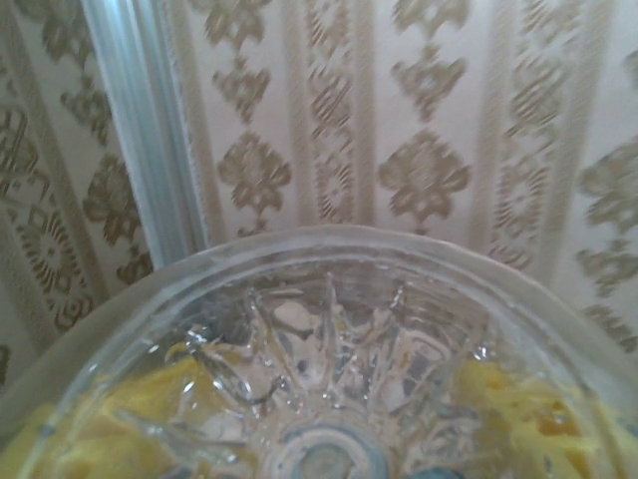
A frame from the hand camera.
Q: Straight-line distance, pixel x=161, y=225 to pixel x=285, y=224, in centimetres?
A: 10.9 centimetres
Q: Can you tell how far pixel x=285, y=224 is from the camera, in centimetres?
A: 34.7 centimetres
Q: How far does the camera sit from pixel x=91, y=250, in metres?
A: 0.289 metres
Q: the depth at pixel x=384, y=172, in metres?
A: 0.304 metres
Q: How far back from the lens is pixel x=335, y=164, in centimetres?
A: 31.1 centimetres
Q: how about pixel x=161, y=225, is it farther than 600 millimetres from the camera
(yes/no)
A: No
